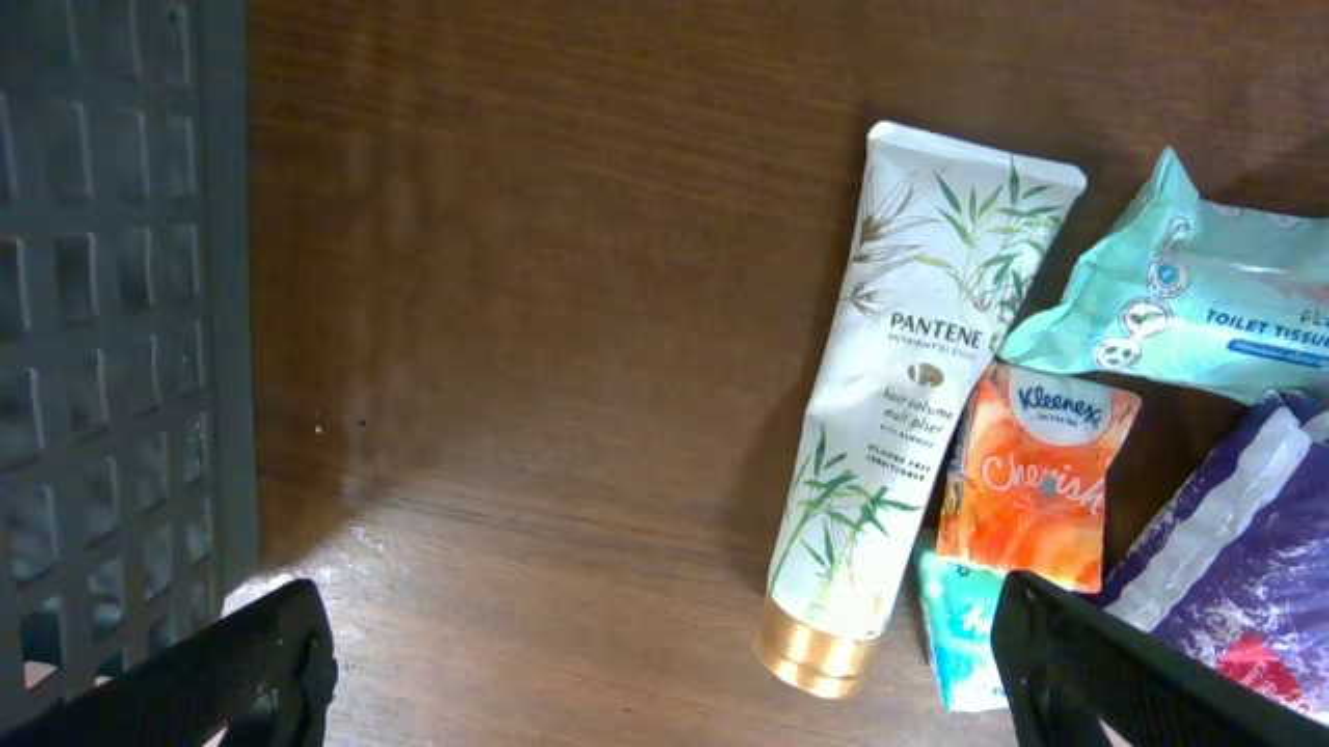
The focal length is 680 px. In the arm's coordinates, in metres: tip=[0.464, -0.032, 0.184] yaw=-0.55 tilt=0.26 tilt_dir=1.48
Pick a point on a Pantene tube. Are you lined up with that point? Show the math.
Pantene tube: pixel (962, 204)
Going straight down, the gripper lands at: (719, 356)
Gap right in the image ≈ 0.084 m
Gap up in the image ≈ 0.062 m
Image right, in the arm's axes = (cos(yaw), sin(yaw)) = (cos(-0.55), sin(-0.55)) = (0.853, -0.523)
Image up, in the arm's axes = (-sin(yaw), cos(yaw)) = (0.523, 0.853)
Move = gap right × image right + gap up × image up = 0.084 × (0.853, -0.523) + 0.062 × (0.523, 0.853) = (0.104, 0.009) m
New position = tip + move = (0.464, -0.032) + (0.104, 0.009) = (0.568, -0.023) m
Length of the move = √(0.104² + 0.009²) = 0.104 m
Lined up (within 0.02 m)? 0.104 ≥ 0.02, so no
